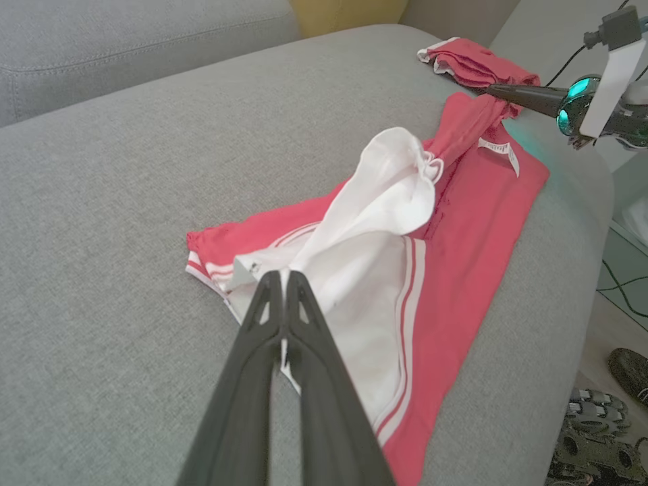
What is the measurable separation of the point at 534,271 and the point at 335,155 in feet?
0.719

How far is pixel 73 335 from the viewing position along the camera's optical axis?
15.8 centimetres

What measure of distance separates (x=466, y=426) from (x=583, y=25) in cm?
109.0

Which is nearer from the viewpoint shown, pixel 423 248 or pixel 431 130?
pixel 423 248

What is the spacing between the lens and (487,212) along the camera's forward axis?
0.327m

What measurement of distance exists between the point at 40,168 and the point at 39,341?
0.134 m

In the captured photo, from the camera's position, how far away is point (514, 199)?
365 millimetres

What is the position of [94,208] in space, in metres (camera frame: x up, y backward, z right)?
(0.023, -0.204, -0.154)

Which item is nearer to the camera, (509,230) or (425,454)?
(425,454)

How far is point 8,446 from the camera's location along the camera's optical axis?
12.4 cm

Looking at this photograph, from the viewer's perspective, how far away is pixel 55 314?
0.526ft

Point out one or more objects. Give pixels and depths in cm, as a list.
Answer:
- garment [459,223]: 30.8 cm

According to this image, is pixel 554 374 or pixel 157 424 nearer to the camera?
pixel 157 424

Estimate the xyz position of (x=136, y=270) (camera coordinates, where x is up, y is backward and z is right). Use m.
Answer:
(-0.017, -0.190, -0.115)

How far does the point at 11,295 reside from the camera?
0.158 metres

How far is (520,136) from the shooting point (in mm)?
484

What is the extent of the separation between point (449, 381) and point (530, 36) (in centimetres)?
107.7

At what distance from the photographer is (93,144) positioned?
239 millimetres
